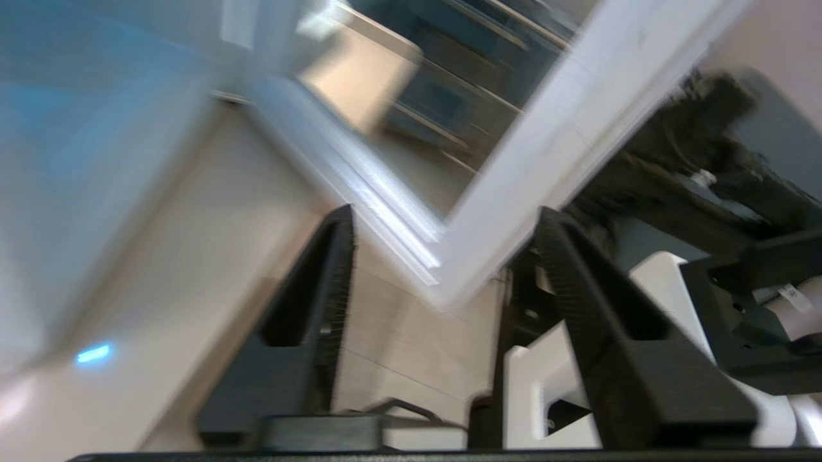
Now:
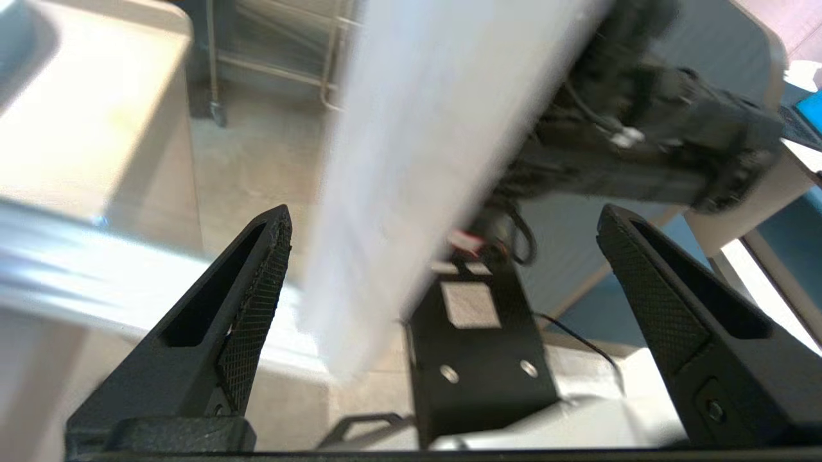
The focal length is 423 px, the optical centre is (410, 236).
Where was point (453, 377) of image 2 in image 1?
[535, 317]
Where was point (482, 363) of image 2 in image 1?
[561, 320]
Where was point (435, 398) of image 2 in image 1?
[522, 326]
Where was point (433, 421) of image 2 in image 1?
[517, 337]
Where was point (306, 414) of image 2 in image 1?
[354, 395]
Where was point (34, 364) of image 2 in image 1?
[318, 187]
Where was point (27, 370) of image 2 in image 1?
[315, 188]
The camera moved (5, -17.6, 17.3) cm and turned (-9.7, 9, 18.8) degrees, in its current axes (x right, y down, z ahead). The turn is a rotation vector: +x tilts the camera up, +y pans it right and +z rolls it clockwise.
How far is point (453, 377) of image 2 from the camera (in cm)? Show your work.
In image 1: (535, 317)
Lens distortion: small
Without the rotation = (535, 317) rotated by (9.7, -9, -18.8) degrees = (472, 212)
Disparity in y = 212 − 377 = -165 px
Pixels from centre = 212 − 236 = -24 px
Depth = (focal length × move down − pixels from centre × move ahead) / disparity = (423 × (-17.6) − (-24) × 17.3) / (-165) = (-7444.8 − (-415.2)) / (-165) = -7029.6 / (-165) = 42.6 cm
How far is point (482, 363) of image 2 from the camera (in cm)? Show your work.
In image 1: (561, 320)
Lens distortion: small
Without the rotation = (561, 320) rotated by (9.7, -9, -18.8) degrees = (496, 207)
Disparity in y = 207 − 363 = -156 px
Pixels from centre = 207 − 236 = -29 px
Depth = (focal length × move down − pixels from centre × move ahead) / disparity = (423 × (-17.6) − (-29) × 17.3) / (-156) = (-7444.8 − (-501.7)) / (-156) = -6943.1 / (-156) = 44.5 cm
